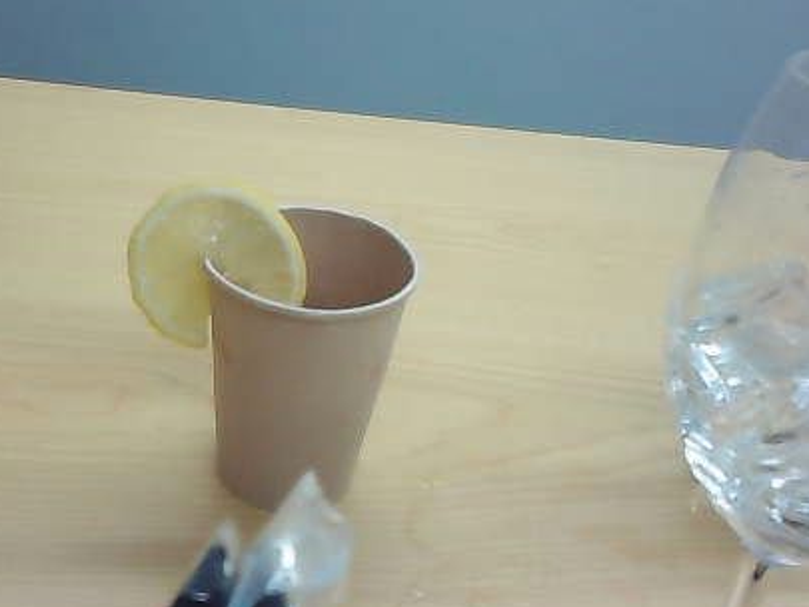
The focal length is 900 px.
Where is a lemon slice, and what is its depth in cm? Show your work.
Location: (212, 250)
Edges: (132, 293), (288, 223)
Span in pixels = √((288 - 132)² + (293 - 223)²) = 171 px
Actual span ≈ 5.7 cm
Depth = focal length × actual span / span in pixels = 900 × 5.7 / 171 = 30.0 cm
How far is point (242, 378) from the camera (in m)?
0.30
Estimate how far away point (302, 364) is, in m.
0.29
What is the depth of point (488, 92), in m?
0.74
